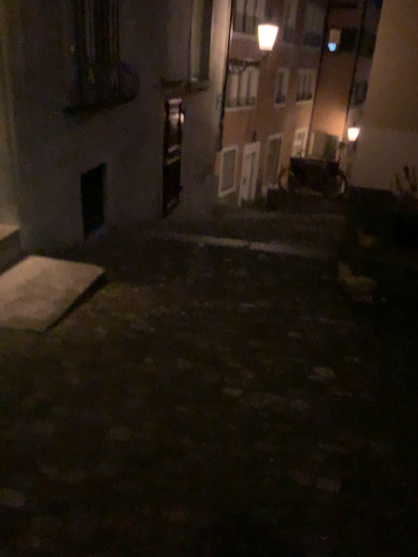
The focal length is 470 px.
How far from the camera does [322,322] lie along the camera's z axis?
3.30m

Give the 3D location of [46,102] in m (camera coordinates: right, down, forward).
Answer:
(-1.27, -1.34, 3.67)

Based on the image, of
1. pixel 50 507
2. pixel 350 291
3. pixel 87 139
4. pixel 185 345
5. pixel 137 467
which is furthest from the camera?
pixel 87 139

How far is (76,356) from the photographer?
2.47 metres

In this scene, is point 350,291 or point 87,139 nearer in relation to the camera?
point 350,291

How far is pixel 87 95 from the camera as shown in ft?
13.8

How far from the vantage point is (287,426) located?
2.10m

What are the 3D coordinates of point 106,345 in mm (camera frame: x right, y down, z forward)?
(-570, 413, 2625)

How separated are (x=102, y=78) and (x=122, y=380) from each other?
10.3ft

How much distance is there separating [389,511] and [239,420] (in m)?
0.69

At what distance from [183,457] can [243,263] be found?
9.49ft

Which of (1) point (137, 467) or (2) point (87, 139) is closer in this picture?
(1) point (137, 467)

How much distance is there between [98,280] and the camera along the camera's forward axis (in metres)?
3.50

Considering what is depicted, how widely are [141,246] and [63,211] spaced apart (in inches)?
36.1

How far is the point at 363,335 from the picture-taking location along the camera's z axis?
10.3 feet

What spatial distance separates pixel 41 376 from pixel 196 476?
96 centimetres

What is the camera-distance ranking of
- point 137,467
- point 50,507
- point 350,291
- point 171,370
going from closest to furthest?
point 50,507
point 137,467
point 171,370
point 350,291

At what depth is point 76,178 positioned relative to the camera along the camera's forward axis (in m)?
4.40

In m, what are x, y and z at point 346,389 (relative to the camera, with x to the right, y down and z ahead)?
(0.73, 0.62, 2.46)

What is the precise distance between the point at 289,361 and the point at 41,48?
9.52 feet

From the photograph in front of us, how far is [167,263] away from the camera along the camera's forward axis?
14.2ft

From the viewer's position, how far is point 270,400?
228 centimetres

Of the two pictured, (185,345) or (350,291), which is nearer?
(185,345)
